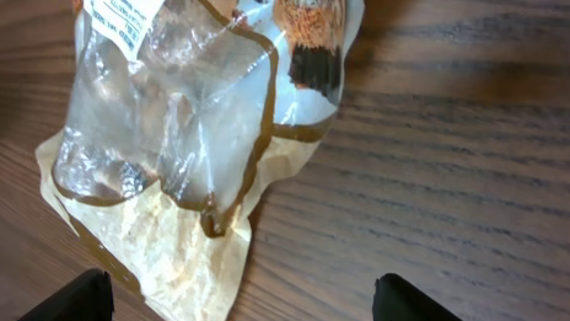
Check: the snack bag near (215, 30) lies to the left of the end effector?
Yes.
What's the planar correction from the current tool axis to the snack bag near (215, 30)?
Left: 1.2 centimetres; up: 5.1 centimetres.
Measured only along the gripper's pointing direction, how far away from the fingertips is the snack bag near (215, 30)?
6.2 centimetres.
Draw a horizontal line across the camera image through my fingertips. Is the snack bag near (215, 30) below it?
No.
